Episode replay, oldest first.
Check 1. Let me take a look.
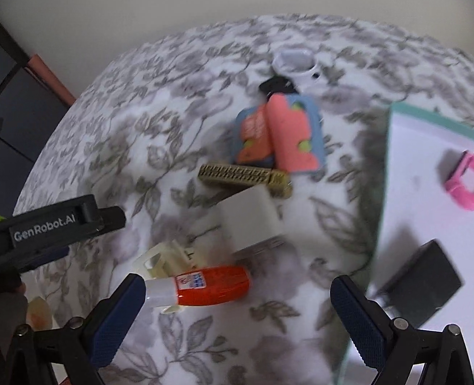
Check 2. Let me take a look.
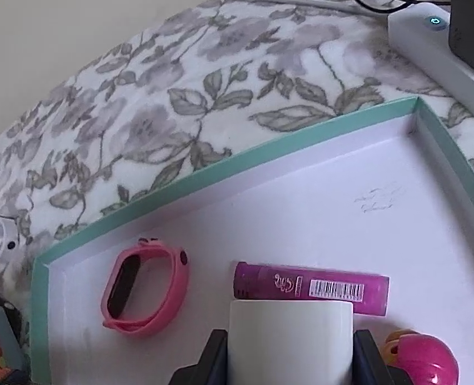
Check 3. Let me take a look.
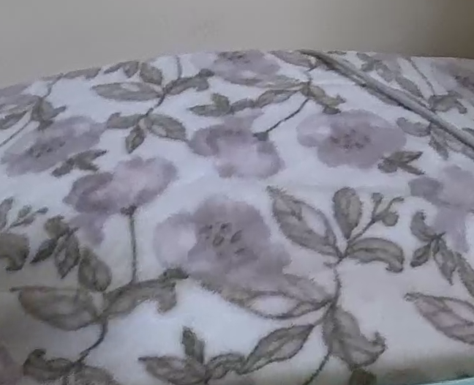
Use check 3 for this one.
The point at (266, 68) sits 37.1 cm from the camera.
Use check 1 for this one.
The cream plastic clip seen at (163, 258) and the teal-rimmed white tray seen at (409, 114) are 25.7 cm apart.
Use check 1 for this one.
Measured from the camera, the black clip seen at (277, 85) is 20.2 cm away.
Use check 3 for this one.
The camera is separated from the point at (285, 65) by 37.6 cm.
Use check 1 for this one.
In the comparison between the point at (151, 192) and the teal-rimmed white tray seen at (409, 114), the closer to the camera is the teal-rimmed white tray seen at (409, 114).
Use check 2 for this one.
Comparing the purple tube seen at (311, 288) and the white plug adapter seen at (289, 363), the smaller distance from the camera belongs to the white plug adapter.
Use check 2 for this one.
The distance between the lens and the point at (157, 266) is 21.6 cm.
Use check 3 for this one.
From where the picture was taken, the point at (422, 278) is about 23.1 cm away.
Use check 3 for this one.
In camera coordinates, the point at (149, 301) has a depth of 21.7 cm.
